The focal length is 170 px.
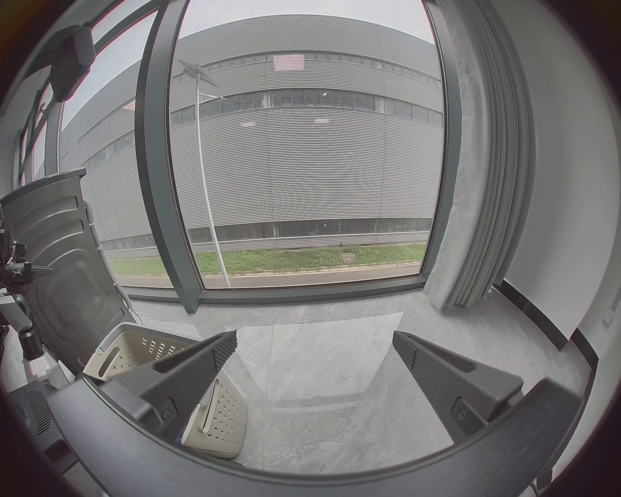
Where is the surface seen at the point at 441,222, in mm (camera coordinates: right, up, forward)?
(755, 151, 819)

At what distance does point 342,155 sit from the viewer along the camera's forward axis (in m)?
0.70

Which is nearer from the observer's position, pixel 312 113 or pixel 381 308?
pixel 312 113

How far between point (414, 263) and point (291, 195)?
0.88 meters

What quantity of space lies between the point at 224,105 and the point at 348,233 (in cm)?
85.0

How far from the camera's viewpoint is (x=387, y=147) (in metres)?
0.69

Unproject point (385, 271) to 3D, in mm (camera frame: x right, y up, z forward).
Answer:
(462, -146, 993)

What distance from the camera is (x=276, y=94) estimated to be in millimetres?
553

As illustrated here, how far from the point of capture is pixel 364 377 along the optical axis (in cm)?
51.7

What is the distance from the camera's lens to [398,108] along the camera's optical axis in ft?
1.98

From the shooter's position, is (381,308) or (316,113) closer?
(316,113)

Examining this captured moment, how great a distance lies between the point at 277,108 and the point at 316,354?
1.05 meters

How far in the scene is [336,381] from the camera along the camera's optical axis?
1.691 feet

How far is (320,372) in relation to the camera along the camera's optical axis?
21.70 inches

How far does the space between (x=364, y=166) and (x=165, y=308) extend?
139.0cm

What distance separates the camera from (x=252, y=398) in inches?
17.59

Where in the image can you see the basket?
(138, 346)
